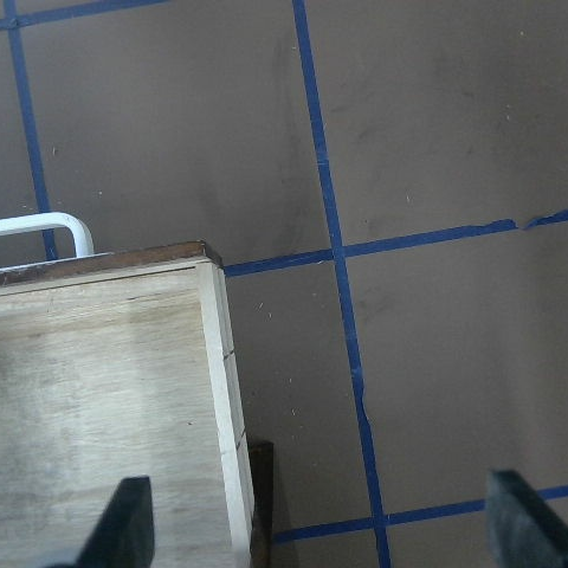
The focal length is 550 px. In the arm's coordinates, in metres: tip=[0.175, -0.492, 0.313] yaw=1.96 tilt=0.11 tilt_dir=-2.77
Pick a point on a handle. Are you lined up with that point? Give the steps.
Handle: pixel (13, 225)
Where the gripper would land: (291, 354)
Error right in the picture ~ -0.168 m
Error up in the picture ~ 0.099 m
Picture right, in the arm's axes = (cos(yaw), sin(yaw)) = (cos(1.96), sin(1.96)) = (-0.379, 0.925)
Picture up, in the arm's axes = (-sin(yaw), cos(yaw)) = (-0.925, -0.379)
Move = error right * picture right + error up * picture up = -0.168 * (-0.379, 0.925) + 0.099 * (-0.925, -0.379) = (-0.028, -0.193) m
New position = tip + move = (0.175, -0.492) + (-0.028, -0.193) = (0.147, -0.685) m
Distance to move = sqrt((-0.028)**2 + (-0.193)**2) = 0.195 m
Lined up (within 0.02 m)? 0.195 >= 0.02, so no
